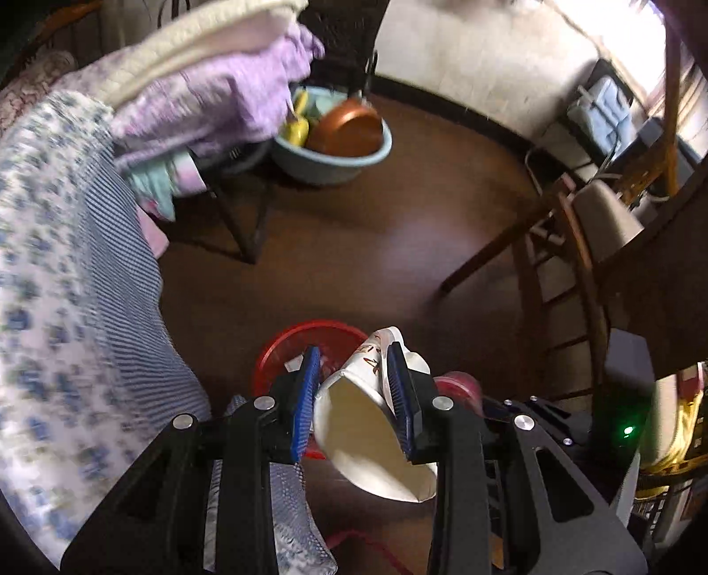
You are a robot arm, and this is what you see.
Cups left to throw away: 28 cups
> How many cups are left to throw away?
28 cups
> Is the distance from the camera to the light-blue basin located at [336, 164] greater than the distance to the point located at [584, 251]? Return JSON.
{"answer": true}
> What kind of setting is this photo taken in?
It is a cluttered indoor room with a dark brown floor.
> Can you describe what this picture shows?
A gripper holds a crushed white paper cup above a red bin in a room with draped fabrics, a basin of items and wooden seating.
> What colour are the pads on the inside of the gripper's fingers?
The pads are blue.
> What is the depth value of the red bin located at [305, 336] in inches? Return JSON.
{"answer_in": 16.7}
